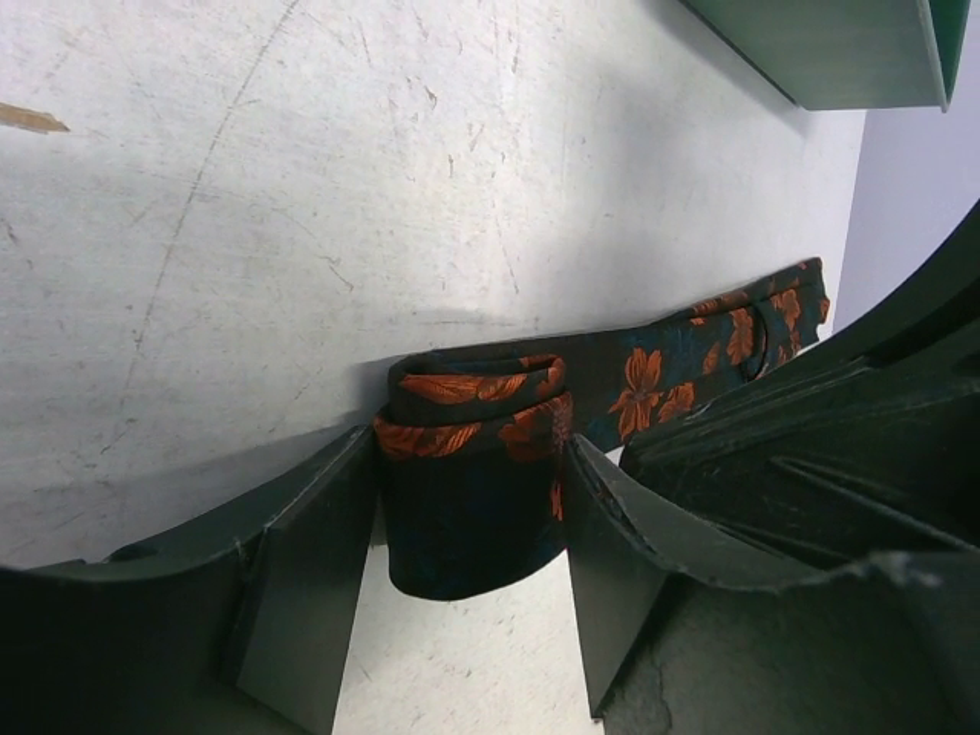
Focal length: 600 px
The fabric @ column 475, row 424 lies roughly 0.016 m from the fingertips.
